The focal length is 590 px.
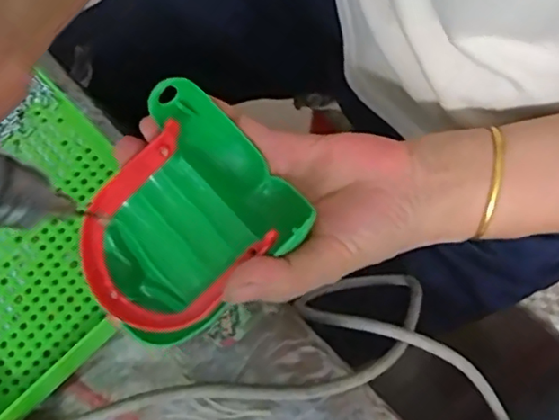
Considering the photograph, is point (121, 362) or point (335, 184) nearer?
point (335, 184)

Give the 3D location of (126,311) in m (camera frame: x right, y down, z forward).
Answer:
(-0.068, 0.045, 0.269)

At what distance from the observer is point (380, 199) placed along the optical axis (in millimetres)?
286

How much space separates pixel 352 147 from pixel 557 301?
1.003 feet

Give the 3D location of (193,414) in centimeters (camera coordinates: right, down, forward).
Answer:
(-4.7, 11.2, 33.1)

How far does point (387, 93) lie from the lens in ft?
1.232

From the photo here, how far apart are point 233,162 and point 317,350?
120 millimetres

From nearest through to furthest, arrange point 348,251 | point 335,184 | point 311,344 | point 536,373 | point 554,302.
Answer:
point 348,251 → point 335,184 → point 311,344 → point 554,302 → point 536,373

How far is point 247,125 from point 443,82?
4.68 inches

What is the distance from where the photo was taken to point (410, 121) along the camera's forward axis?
14.84 inches

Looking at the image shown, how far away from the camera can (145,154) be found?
0.885 ft

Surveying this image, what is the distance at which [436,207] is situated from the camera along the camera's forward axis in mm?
293

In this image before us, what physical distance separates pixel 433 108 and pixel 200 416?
224mm

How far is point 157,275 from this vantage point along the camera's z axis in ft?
0.927

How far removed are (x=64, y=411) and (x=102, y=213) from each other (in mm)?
137

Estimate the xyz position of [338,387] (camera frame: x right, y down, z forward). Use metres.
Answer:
(0.033, 0.097, 0.325)

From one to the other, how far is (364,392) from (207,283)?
11.8 cm

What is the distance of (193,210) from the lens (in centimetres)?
28.0

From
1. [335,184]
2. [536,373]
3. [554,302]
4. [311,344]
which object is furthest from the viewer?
[536,373]

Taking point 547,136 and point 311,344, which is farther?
point 311,344

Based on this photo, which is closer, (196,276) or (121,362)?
(196,276)

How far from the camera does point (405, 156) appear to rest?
29.7 centimetres

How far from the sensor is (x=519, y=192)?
0.283m
